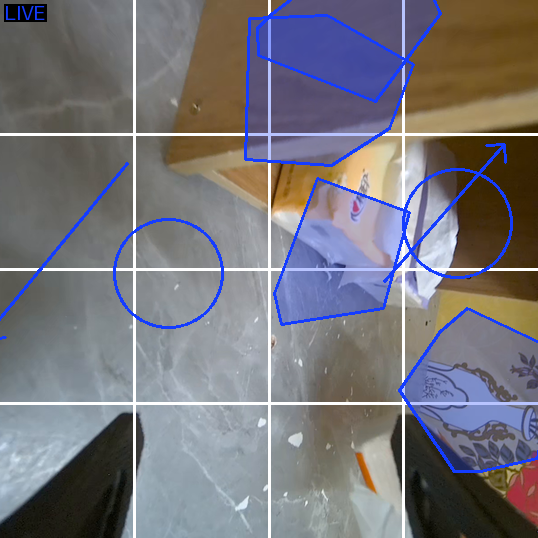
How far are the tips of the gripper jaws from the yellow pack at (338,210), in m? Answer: approximately 0.110 m
